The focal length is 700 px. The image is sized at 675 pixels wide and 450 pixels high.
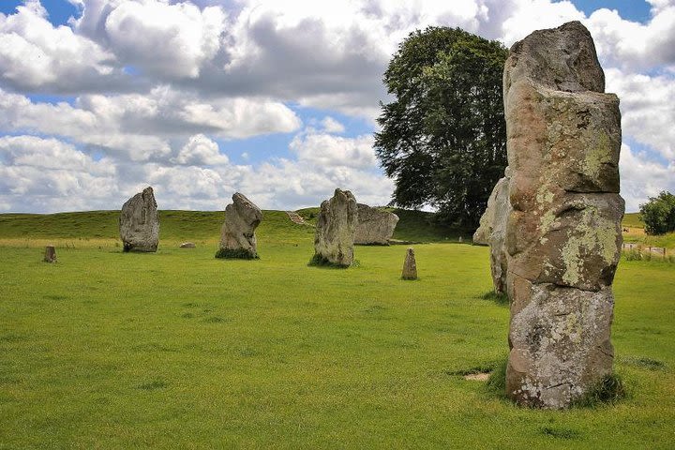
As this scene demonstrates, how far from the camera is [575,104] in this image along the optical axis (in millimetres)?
10031

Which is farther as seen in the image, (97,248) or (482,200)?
(482,200)

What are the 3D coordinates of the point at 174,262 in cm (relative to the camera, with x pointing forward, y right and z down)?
(3397, -791, 180)

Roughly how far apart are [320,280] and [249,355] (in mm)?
12825

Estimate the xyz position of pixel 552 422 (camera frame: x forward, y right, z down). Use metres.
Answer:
(9.35, 2.88, 2.64)

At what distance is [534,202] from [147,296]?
48.1 feet

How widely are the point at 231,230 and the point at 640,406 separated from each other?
95.0 feet

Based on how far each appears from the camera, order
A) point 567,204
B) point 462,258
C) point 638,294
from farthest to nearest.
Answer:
point 462,258 → point 638,294 → point 567,204

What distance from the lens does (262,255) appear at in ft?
132

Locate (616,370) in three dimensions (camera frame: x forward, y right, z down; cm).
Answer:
(1183, 472, 247)

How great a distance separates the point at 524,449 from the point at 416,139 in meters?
60.2

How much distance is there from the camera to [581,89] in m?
11.0

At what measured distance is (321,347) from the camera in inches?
567

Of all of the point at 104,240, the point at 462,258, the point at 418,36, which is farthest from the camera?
the point at 418,36

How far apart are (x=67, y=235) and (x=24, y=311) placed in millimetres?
45342

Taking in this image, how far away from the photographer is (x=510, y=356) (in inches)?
401

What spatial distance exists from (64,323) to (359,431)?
10418 millimetres

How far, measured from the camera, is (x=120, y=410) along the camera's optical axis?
10.0m

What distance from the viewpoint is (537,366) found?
9.90 meters

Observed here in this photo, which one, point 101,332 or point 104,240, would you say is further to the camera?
point 104,240

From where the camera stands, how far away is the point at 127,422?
9.48 m

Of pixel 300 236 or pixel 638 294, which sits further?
pixel 300 236

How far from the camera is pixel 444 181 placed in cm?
6006
